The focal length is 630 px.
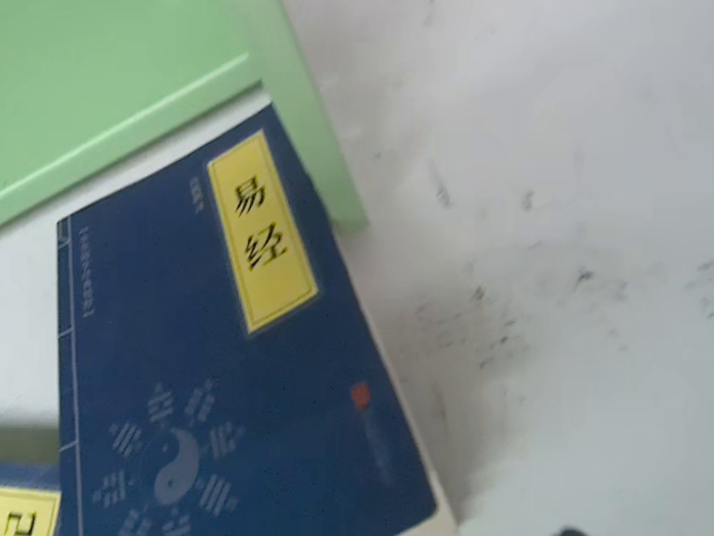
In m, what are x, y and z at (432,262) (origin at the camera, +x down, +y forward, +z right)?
(-0.003, 0.266, 0.028)

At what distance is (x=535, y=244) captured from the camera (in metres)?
0.259

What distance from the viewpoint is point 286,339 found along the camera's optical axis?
0.233 metres

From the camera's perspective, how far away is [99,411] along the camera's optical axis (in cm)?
24.1

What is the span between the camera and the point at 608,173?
0.861ft

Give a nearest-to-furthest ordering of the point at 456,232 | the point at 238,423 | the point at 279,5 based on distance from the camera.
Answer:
1. the point at 279,5
2. the point at 238,423
3. the point at 456,232

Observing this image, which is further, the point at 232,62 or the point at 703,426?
the point at 703,426

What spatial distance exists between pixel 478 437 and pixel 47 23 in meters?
0.199

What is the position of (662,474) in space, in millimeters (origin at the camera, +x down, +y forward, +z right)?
(59, 228, 92)

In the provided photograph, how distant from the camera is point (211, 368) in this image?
238 millimetres

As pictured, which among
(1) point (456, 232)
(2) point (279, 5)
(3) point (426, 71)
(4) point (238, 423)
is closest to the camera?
(2) point (279, 5)

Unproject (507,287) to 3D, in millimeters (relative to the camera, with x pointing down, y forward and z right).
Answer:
(6, 257, 54)

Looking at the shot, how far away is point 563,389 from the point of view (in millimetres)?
242

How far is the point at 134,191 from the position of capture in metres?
0.293

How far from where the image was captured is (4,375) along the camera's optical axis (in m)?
0.287

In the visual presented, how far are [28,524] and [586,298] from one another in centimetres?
22.6

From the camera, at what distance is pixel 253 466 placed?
8.46 inches

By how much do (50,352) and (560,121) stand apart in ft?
0.816

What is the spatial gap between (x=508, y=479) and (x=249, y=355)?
0.318 feet

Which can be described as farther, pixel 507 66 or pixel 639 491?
pixel 507 66

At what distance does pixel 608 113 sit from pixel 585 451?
122 mm

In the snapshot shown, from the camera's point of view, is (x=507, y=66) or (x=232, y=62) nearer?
(x=232, y=62)

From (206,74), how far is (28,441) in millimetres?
203
